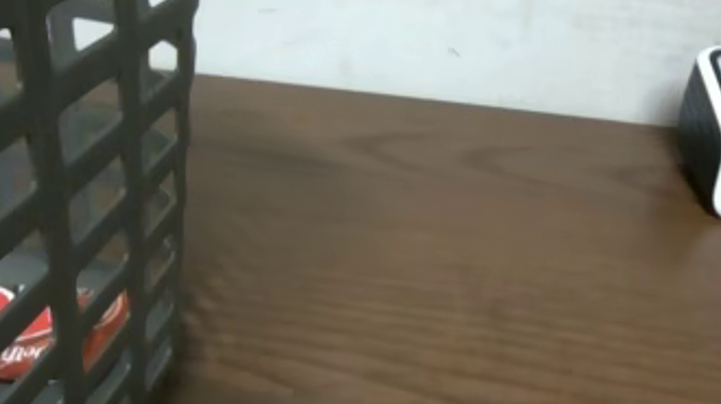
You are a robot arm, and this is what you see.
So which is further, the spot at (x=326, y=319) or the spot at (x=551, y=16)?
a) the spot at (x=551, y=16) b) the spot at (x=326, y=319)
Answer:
a) the spot at (x=551, y=16)
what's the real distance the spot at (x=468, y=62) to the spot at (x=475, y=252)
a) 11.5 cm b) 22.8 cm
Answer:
b) 22.8 cm
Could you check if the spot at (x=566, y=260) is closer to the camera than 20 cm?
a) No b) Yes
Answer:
a) No
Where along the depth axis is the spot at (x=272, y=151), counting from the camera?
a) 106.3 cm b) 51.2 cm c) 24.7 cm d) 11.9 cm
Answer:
b) 51.2 cm
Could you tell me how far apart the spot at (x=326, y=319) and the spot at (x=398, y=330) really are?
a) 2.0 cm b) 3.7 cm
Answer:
b) 3.7 cm
